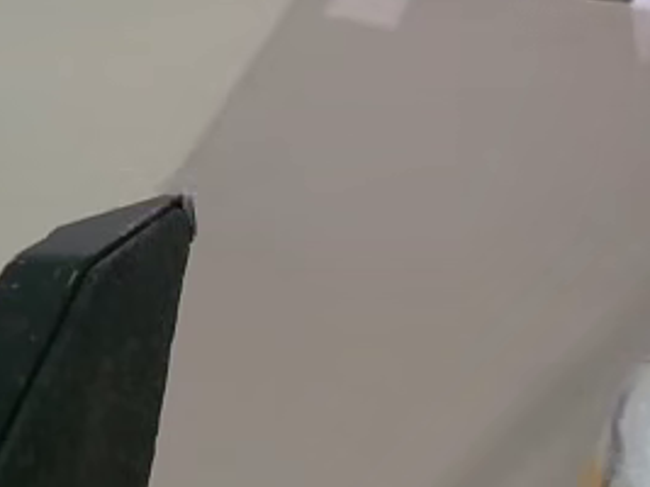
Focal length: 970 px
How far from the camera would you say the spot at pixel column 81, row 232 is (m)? 0.089
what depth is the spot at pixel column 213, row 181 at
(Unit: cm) 49.7
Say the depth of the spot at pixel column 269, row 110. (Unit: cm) 56.1
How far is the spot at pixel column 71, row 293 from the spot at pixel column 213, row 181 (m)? 0.423
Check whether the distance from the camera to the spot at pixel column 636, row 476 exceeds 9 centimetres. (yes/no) Yes.
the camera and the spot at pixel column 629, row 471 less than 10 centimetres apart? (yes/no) No.
